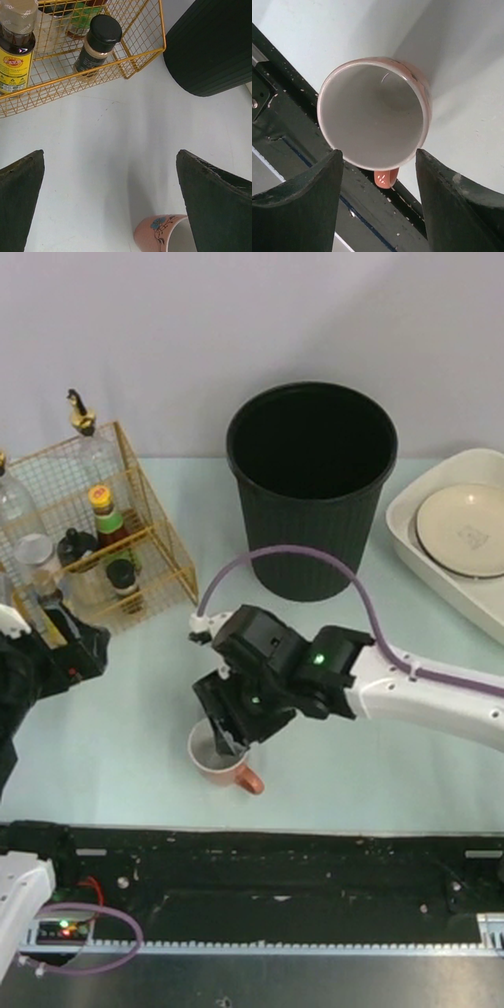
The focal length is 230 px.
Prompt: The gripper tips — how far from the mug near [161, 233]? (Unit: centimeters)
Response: 19.7 cm

